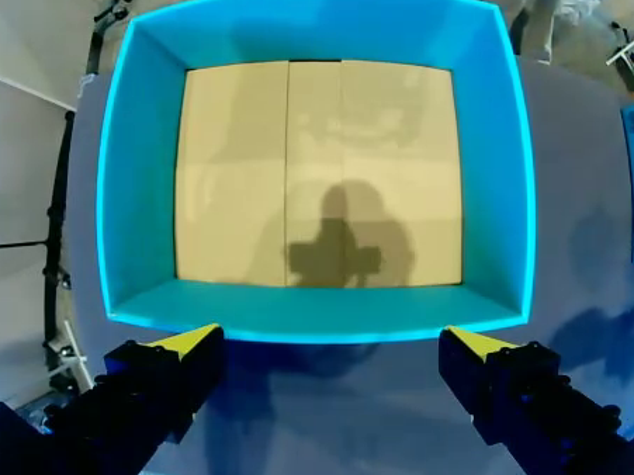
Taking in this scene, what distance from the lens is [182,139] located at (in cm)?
33.9

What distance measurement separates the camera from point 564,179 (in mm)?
321

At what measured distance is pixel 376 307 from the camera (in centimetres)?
26.9

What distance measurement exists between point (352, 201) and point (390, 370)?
0.221m

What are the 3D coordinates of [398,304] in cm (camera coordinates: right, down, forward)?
(7.8, 6.5, 27.4)

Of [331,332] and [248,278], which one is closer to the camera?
[331,332]

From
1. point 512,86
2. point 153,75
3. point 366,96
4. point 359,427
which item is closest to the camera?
point 512,86

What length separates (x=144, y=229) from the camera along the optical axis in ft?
0.928

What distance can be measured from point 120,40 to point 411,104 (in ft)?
5.885

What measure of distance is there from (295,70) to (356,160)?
138 millimetres

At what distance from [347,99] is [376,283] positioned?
8.71 inches

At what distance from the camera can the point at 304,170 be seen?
1.103 feet

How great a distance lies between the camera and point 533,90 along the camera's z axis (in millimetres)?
315

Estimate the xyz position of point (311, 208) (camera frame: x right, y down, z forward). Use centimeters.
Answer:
(-0.6, -3.3, 33.9)

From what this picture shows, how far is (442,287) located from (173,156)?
36.8 centimetres

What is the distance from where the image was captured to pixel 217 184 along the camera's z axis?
0.342 m

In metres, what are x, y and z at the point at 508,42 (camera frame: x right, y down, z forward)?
(0.172, -0.175, 0.184)

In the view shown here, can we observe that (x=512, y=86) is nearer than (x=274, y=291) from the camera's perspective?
Yes

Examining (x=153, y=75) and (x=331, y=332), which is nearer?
(x=331, y=332)

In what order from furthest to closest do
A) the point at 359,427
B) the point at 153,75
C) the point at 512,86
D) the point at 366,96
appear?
the point at 359,427, the point at 366,96, the point at 153,75, the point at 512,86

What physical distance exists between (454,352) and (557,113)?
451 mm

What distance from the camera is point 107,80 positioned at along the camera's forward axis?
34.2 centimetres

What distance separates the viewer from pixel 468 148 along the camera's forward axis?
299mm
